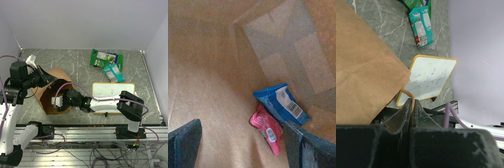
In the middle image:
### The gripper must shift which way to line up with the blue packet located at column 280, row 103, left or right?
right

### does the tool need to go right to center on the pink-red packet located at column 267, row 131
Yes

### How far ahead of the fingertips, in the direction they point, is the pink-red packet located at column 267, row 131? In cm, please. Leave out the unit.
6.0

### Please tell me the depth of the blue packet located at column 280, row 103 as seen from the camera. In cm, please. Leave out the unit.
31.6

